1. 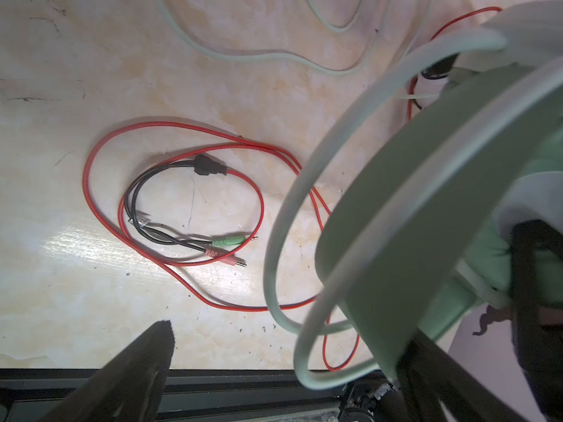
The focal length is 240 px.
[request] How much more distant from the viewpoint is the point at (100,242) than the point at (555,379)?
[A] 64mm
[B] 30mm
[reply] A
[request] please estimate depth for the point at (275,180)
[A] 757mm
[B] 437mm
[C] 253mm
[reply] C
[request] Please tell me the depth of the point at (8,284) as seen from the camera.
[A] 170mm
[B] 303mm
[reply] A
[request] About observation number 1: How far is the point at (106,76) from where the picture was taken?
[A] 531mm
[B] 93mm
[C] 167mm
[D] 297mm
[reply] C
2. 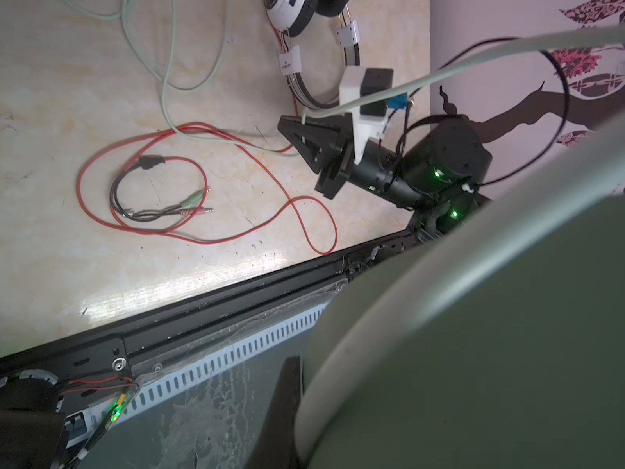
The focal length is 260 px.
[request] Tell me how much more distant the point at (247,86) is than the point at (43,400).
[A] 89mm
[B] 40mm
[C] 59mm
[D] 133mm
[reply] D
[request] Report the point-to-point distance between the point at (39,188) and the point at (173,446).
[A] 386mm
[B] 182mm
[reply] A
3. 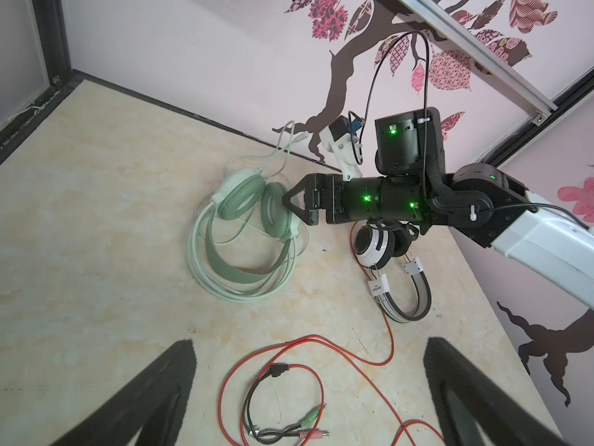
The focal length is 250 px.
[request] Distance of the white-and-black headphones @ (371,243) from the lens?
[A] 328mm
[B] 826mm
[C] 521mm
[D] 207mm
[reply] C
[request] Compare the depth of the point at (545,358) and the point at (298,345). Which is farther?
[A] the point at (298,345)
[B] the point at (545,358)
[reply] B
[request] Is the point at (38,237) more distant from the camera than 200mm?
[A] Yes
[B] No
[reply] A
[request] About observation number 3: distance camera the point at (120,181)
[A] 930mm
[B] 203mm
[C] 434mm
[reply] C
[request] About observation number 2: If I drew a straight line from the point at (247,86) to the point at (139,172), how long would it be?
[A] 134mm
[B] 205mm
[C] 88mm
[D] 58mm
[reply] B
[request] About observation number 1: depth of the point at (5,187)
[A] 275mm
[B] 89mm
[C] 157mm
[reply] C
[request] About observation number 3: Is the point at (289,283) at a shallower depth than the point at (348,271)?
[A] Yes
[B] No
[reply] A
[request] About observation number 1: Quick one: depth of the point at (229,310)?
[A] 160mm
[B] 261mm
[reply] B
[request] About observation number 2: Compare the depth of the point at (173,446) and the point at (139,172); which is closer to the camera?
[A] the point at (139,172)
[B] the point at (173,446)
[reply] A
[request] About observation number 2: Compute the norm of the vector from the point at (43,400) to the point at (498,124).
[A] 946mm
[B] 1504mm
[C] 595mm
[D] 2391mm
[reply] A
